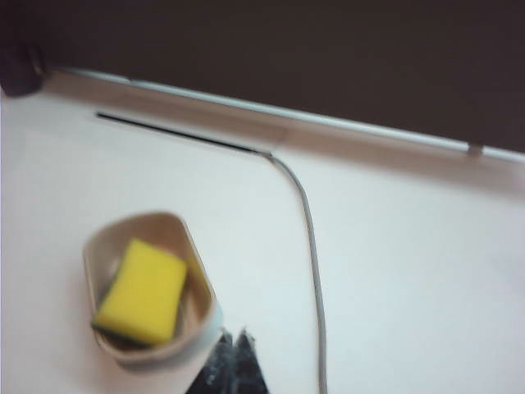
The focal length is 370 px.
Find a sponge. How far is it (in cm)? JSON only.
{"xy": [137, 311], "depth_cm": 34.6}
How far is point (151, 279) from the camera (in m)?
0.380
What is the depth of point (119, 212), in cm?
54.9
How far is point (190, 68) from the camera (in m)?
0.698
